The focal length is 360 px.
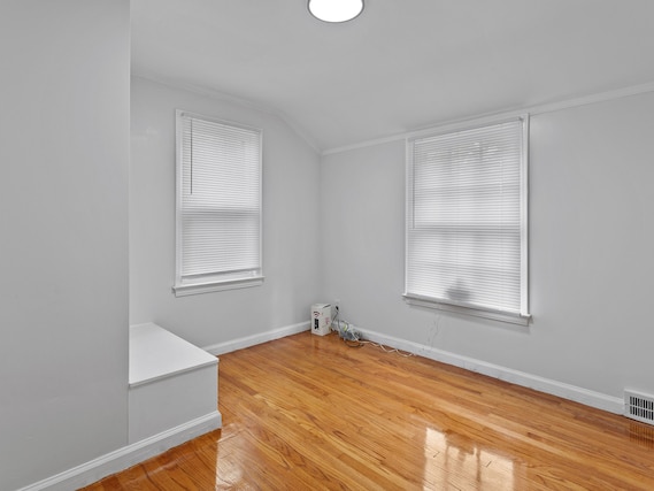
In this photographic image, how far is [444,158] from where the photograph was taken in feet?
11.3

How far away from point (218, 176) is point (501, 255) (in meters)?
2.73

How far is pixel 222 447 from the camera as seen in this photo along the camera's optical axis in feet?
6.94

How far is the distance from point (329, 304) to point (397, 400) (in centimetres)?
194

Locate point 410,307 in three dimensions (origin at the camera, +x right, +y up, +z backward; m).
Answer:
(0.87, -0.64, -3.75)

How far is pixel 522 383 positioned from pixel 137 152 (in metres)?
3.77

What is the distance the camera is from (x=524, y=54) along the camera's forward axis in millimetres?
2491

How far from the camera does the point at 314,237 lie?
4.57 metres

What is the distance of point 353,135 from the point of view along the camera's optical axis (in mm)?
4043

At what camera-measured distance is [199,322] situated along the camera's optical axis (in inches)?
137

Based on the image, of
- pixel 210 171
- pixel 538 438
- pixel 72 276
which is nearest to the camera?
pixel 72 276

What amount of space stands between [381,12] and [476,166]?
1.62 meters

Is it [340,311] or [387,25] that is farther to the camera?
[340,311]

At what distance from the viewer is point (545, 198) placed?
287 centimetres

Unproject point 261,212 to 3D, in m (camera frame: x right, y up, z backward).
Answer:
(-0.72, 0.37, -3.94)

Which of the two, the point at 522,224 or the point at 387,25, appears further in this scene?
the point at 522,224

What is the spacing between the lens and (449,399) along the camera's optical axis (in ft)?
8.99

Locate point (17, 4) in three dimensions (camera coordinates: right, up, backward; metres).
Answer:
(-1.37, 1.07, -1.58)

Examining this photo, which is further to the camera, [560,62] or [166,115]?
[166,115]

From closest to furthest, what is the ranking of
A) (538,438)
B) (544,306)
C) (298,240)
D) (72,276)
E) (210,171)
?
(72,276) → (538,438) → (544,306) → (210,171) → (298,240)

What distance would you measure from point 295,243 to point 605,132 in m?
3.04

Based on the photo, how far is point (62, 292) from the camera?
68.2 inches

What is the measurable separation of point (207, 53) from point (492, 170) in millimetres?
2526
